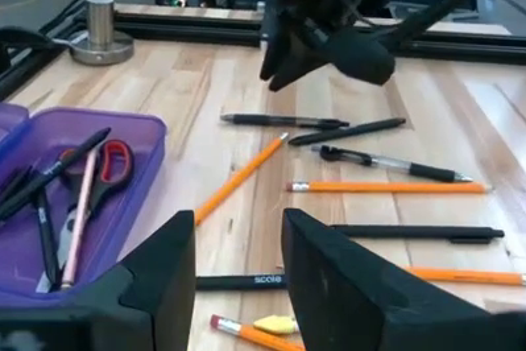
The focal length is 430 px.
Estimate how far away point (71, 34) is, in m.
0.675
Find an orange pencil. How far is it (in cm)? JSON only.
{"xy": [243, 174], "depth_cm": 40.3}
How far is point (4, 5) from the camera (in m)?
3.606
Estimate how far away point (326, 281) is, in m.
0.078
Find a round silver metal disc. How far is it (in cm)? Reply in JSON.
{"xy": [114, 53], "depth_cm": 61.8}
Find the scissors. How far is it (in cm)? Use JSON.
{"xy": [114, 168], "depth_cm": 40.9}
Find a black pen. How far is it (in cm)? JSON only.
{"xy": [255, 119], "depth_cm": 48.3}
